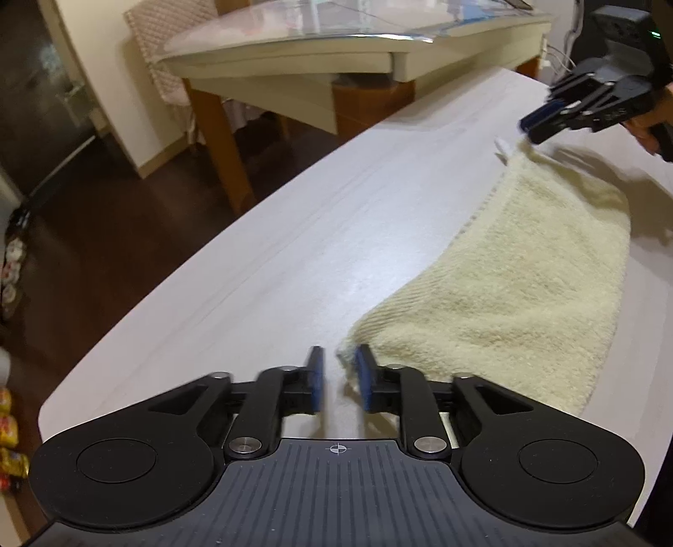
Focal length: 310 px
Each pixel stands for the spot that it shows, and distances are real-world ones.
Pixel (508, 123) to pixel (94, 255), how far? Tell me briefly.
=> Best guess: 1706 millimetres.
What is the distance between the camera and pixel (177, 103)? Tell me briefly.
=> 1114 millimetres or so.
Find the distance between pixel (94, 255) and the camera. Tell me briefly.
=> Maybe 1232 millimetres.
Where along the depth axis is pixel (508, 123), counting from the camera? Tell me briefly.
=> About 313 millimetres from the camera.
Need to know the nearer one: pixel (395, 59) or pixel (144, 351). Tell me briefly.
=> pixel (144, 351)
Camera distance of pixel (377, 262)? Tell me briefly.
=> Approximately 224 millimetres.
